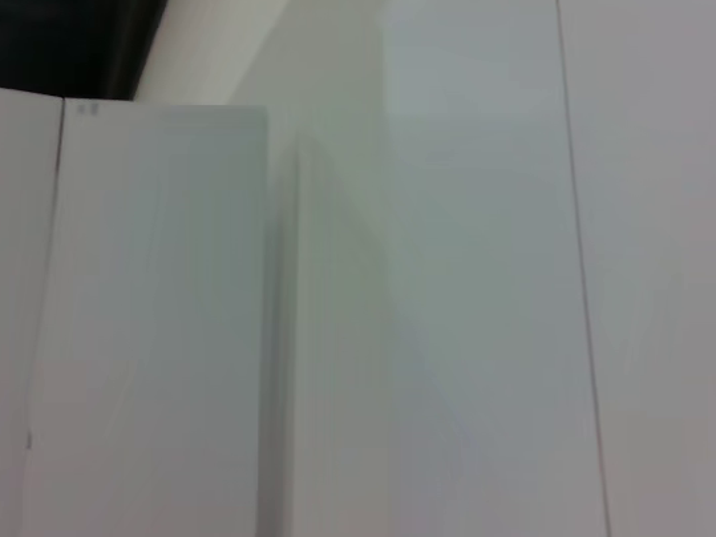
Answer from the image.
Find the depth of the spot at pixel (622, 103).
57.2 centimeters.
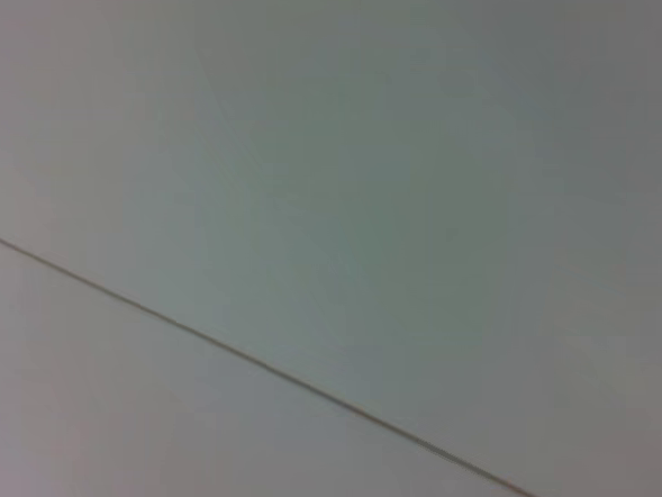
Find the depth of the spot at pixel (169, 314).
51.6 centimeters.
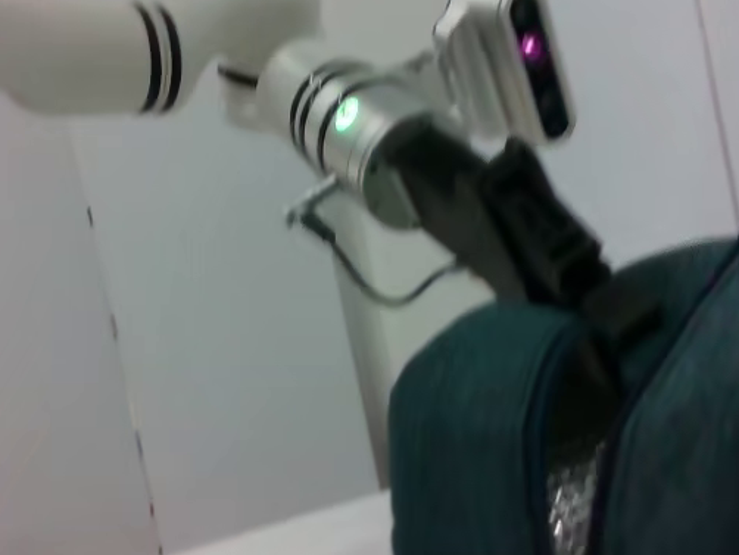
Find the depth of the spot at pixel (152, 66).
46.7 centimeters.
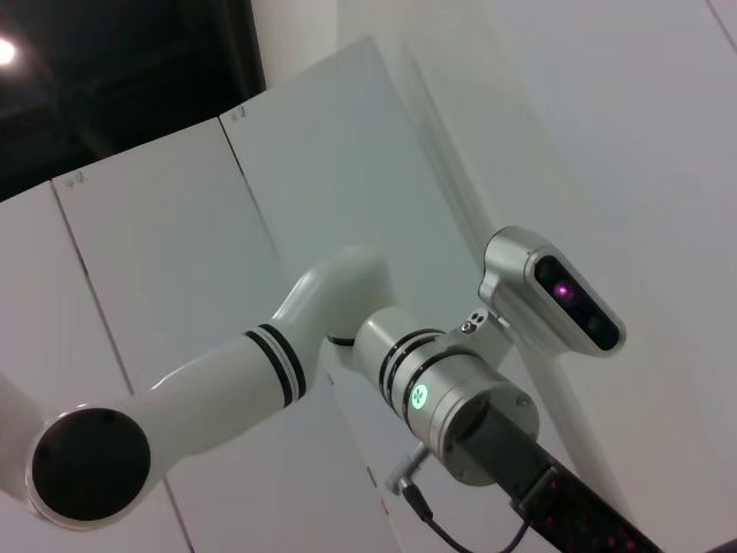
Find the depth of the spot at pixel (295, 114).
131.3 centimeters.
